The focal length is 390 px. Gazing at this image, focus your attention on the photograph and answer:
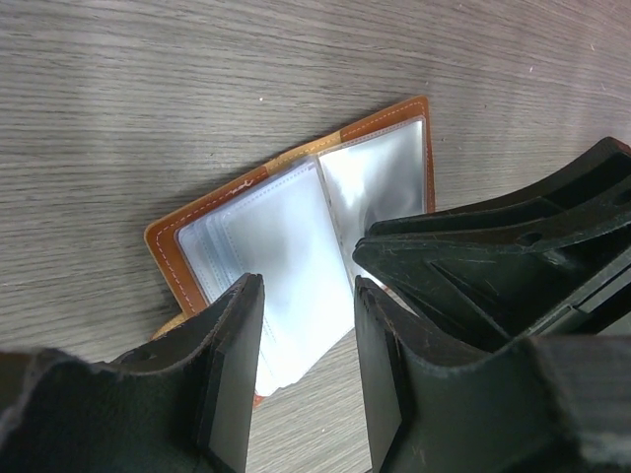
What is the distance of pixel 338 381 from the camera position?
23.8cm

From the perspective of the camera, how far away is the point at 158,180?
14.8 cm

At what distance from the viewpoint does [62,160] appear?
129mm

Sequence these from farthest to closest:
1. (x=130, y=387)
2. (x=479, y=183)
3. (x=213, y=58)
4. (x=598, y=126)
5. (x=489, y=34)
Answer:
(x=598, y=126), (x=479, y=183), (x=489, y=34), (x=213, y=58), (x=130, y=387)

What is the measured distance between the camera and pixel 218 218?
0.155 meters

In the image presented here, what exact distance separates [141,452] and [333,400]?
205 mm

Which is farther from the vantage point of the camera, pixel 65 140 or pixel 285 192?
pixel 285 192

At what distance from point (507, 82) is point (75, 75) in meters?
0.256

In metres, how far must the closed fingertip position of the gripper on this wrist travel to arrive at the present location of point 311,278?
0.039

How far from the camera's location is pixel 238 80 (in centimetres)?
15.7

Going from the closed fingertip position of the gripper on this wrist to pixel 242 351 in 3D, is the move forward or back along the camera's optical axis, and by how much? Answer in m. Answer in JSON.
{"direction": "back", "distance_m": 0.046}

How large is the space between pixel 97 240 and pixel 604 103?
0.430 m

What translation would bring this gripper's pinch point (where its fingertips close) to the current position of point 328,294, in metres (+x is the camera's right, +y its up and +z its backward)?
(0.010, -0.010, -0.049)

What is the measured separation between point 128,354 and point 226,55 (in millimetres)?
122

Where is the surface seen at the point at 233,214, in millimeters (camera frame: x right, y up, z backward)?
(-34, 10, -158)

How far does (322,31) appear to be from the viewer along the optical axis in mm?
173

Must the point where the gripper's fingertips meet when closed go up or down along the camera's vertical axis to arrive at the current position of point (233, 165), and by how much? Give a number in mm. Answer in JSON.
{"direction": "up", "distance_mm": 50}

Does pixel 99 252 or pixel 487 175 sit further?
pixel 487 175

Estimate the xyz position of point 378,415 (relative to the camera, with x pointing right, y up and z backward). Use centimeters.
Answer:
(1.5, -4.4, -9.6)

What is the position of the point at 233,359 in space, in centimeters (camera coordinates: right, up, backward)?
(-2.0, -2.9, -9.2)

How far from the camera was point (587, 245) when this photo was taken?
0.470ft

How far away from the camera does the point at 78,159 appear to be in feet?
0.432

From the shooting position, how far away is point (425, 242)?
6.80 inches

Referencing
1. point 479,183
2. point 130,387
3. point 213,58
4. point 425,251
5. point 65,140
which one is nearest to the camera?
point 130,387

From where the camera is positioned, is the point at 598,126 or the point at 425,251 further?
the point at 598,126

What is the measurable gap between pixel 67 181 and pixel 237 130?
0.066 m

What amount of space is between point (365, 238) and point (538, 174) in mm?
209
